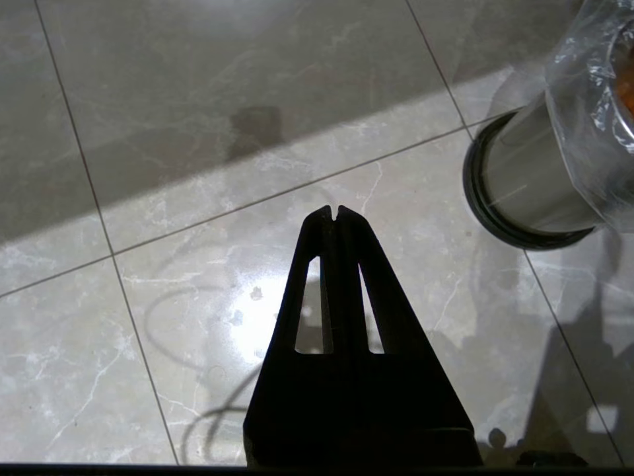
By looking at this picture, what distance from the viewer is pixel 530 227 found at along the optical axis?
0.66m

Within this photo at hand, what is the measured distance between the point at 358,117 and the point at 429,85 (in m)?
0.14

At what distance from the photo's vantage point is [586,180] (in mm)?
452

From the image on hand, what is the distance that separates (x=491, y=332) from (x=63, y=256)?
2.195 feet

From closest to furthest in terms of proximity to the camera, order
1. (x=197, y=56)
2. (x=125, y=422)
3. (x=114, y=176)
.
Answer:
1. (x=125, y=422)
2. (x=114, y=176)
3. (x=197, y=56)

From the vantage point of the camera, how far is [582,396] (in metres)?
0.66

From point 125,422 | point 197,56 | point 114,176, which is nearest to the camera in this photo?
point 125,422

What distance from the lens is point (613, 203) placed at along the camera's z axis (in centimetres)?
45.0

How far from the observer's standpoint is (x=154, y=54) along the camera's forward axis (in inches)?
28.67

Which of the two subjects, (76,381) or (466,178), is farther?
(466,178)

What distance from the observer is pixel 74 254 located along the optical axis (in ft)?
2.13

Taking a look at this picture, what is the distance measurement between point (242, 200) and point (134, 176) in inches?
7.01

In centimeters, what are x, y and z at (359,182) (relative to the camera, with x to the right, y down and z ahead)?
(6.7, -9.0, 70.4)

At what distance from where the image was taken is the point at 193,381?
62.3cm

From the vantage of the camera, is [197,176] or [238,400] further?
[197,176]

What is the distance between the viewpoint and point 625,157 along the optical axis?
1.347 ft

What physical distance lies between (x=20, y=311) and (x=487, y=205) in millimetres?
736

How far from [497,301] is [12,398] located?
2.442 feet

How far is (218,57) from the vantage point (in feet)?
2.41

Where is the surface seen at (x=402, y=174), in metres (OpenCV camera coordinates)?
(0.137, -0.104, 0.711)

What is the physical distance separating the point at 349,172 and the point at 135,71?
0.40m

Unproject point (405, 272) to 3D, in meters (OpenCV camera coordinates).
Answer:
(0.136, 0.054, 0.677)

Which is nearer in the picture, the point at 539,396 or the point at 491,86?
the point at 539,396
